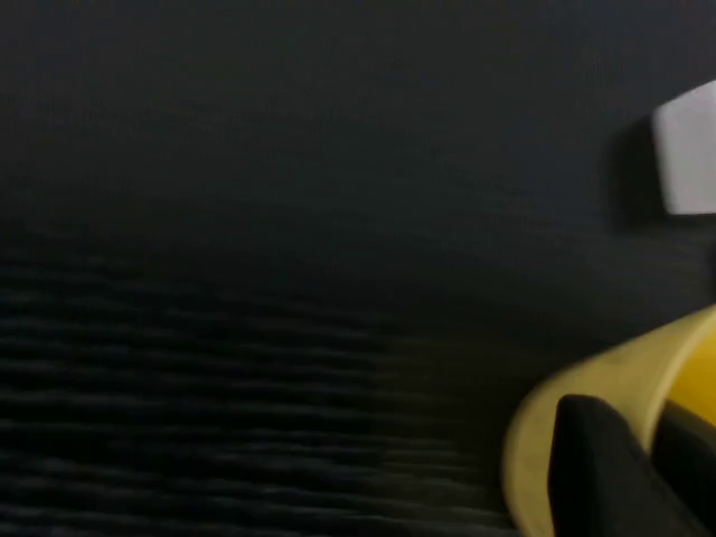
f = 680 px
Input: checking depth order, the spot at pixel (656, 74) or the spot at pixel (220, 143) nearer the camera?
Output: The spot at pixel (220, 143)
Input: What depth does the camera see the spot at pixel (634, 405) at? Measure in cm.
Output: About 11.2 cm
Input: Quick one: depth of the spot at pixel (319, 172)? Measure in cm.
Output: About 20.7 cm
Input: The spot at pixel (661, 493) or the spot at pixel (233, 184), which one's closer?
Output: The spot at pixel (661, 493)
